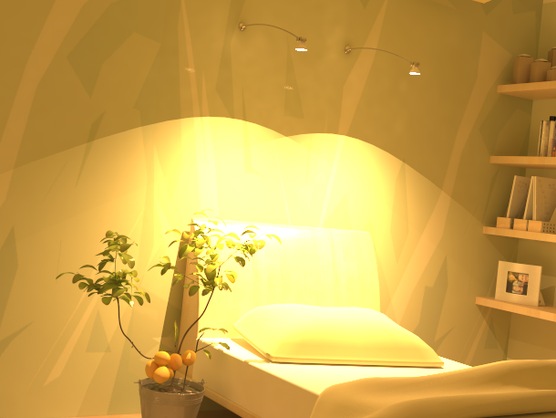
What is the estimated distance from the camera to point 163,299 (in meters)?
3.61

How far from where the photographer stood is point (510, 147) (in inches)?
187

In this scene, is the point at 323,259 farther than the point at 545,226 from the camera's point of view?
No

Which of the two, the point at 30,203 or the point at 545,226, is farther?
the point at 545,226

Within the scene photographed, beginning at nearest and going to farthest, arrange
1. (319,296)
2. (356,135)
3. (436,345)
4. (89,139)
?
(89,139)
(319,296)
(356,135)
(436,345)

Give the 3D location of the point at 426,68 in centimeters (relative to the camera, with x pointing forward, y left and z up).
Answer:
(437, -79, 75)

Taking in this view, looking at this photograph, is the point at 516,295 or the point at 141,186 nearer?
the point at 141,186

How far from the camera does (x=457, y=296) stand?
461cm

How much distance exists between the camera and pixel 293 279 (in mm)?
3797

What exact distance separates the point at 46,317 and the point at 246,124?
1.26 m

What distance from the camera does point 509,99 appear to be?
15.5 ft

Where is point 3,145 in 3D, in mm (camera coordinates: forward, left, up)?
(3173, 1104, 254)

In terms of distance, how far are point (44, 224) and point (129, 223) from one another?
1.26ft

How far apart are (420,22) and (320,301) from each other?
1.60m

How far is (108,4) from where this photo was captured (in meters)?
3.38

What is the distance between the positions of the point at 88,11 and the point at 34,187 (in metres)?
0.77

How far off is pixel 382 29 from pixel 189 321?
1.81 meters

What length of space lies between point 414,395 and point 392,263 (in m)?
1.67

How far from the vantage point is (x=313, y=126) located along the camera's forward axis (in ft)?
13.1

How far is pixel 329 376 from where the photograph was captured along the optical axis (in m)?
3.02

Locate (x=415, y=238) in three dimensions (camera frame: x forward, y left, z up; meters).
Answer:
(4.41, -0.73, -0.16)

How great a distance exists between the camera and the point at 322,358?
3211mm

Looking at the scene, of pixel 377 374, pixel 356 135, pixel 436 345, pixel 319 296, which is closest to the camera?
pixel 377 374
